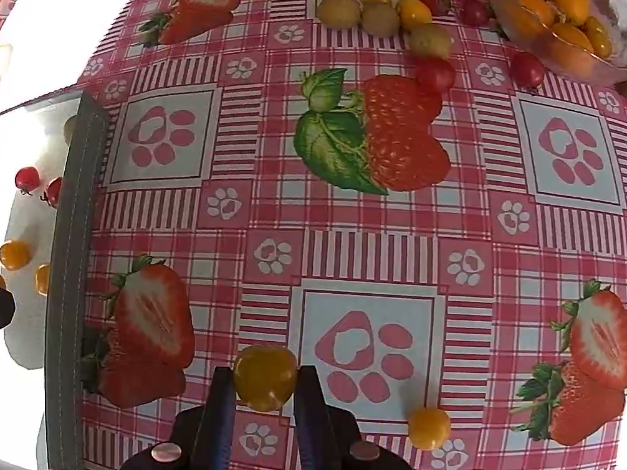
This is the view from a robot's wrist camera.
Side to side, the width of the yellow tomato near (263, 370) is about 1.9 centimetres.
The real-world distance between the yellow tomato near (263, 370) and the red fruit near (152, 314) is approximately 11.2 centimetres.
